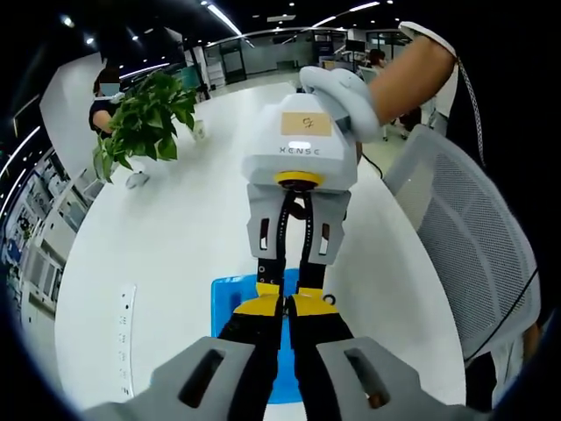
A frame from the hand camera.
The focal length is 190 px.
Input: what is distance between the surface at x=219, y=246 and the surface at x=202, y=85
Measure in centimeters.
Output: 170
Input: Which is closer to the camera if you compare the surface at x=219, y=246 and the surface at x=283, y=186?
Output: surface at x=283, y=186
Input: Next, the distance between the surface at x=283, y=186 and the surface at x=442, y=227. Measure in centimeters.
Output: 34
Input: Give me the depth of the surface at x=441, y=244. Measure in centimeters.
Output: 25
